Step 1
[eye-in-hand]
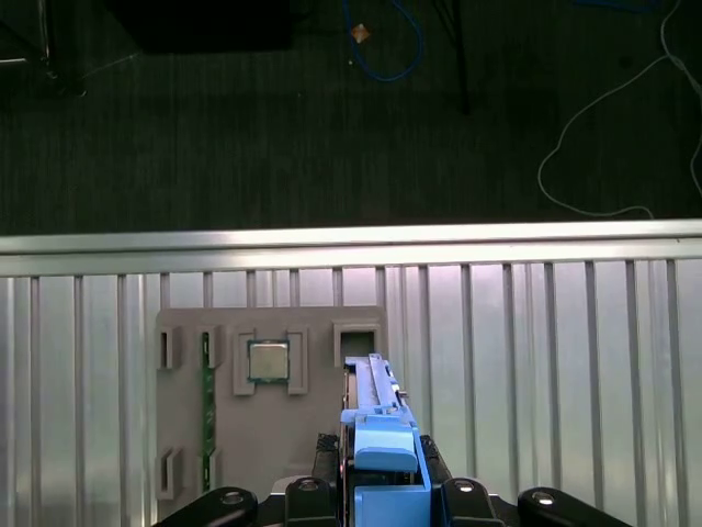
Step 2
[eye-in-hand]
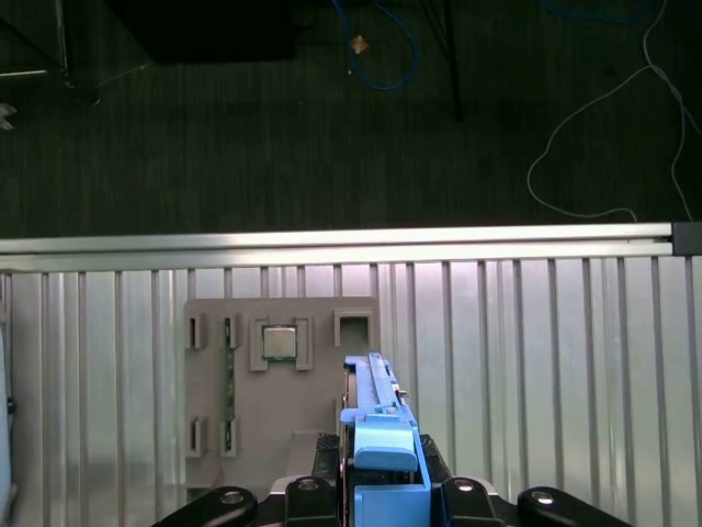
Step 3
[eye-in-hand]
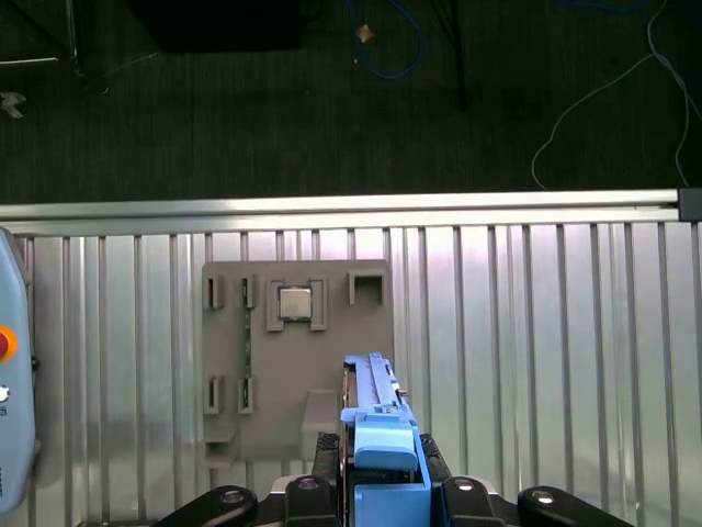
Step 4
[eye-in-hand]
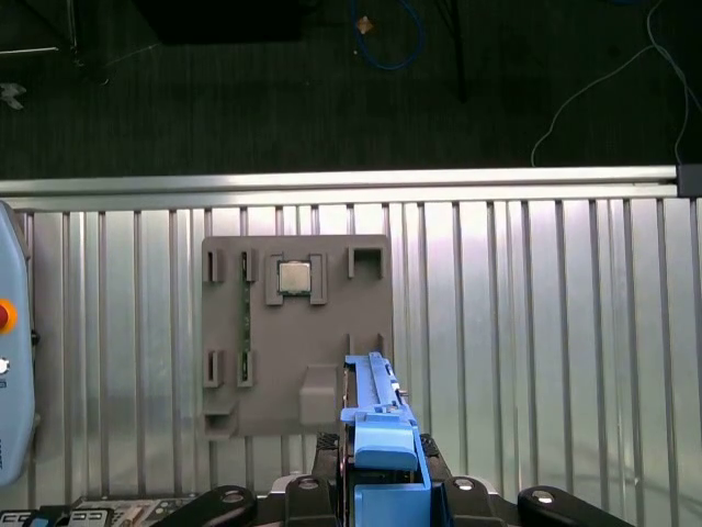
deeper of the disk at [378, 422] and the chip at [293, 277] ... The chip
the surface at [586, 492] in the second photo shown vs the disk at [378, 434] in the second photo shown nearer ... The disk at [378, 434] in the second photo shown
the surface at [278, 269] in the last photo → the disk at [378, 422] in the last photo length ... 34.4 centimetres
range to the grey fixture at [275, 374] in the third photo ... 46.7 centimetres
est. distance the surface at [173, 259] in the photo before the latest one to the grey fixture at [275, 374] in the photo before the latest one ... 17.0 centimetres
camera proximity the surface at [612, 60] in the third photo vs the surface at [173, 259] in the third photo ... The surface at [173, 259] in the third photo
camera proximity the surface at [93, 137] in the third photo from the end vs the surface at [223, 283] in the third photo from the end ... The surface at [223, 283] in the third photo from the end
